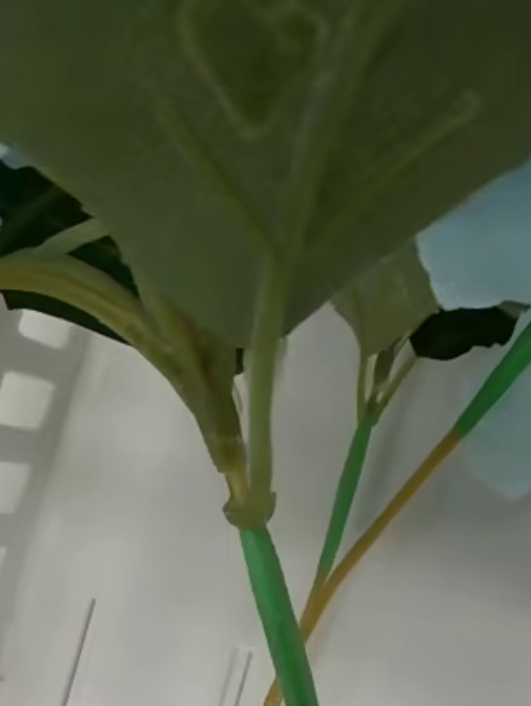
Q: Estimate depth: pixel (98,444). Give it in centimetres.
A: 21.5
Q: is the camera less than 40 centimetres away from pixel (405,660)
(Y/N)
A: Y
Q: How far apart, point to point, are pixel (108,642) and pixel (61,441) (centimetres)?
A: 6.4
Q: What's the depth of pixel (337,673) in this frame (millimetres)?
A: 183
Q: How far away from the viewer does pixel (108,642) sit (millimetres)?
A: 201
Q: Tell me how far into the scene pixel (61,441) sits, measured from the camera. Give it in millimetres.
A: 217
